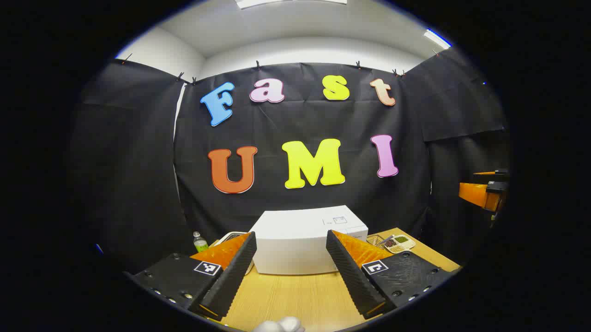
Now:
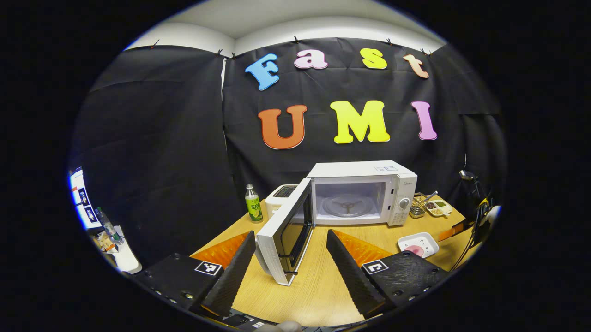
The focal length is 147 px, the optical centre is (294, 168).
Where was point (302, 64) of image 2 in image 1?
[257, 97]
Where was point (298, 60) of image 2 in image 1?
[254, 92]
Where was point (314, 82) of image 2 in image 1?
[267, 119]
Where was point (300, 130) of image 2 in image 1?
[249, 174]
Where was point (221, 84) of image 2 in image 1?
[175, 115]
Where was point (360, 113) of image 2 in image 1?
[313, 155]
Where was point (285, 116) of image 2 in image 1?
[234, 159]
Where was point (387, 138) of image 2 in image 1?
[341, 180]
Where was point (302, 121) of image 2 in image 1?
[252, 164]
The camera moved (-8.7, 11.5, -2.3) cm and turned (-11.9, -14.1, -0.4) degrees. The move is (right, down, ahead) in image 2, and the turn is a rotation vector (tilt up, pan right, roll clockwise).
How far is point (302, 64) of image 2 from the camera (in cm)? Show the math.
Same point in image 1: (257, 97)
Lens distortion: too large to triangulate
Estimated depth ≈ 75.0 cm
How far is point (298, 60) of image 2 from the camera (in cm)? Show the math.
Same point in image 1: (254, 92)
Lens distortion: too large to triangulate
Estimated depth ≈ 74.7 cm
